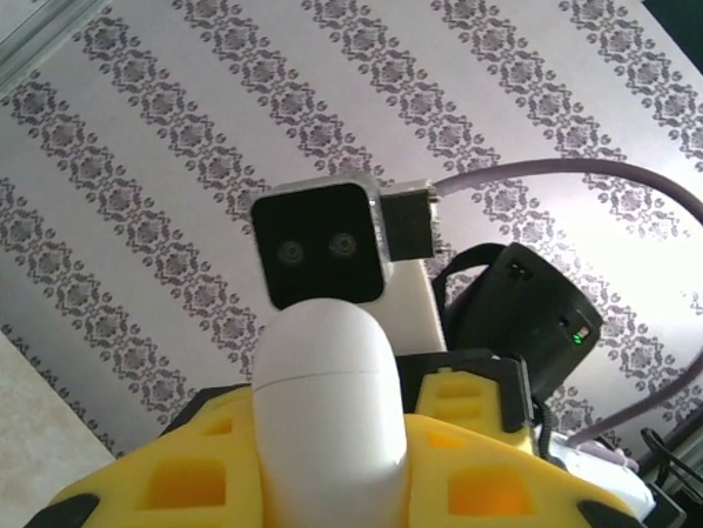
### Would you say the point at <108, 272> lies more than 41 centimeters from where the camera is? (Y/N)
Y

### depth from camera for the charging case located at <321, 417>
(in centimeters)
~7.1 centimeters

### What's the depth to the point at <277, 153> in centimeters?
~74.4 centimeters

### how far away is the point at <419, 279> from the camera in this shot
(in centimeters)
~18.5 centimeters

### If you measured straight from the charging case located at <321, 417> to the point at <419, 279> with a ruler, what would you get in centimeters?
~11.8 centimeters

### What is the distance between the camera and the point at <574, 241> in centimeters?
~77.5 centimeters

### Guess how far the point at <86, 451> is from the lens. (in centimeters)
~64.1 centimeters

